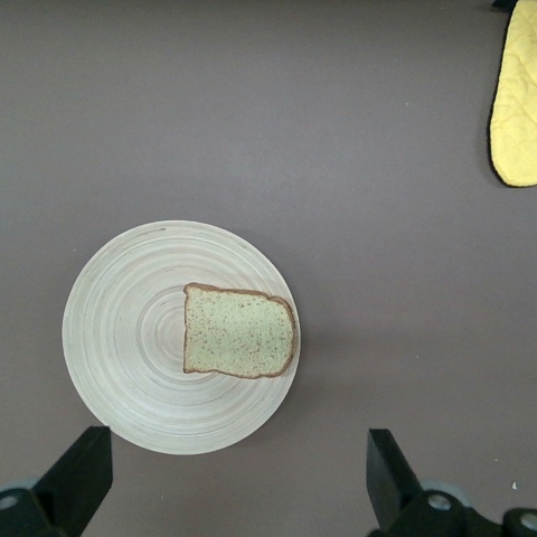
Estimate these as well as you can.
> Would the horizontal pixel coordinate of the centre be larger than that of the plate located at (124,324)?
Yes.
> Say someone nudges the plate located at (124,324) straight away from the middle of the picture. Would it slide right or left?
Left.
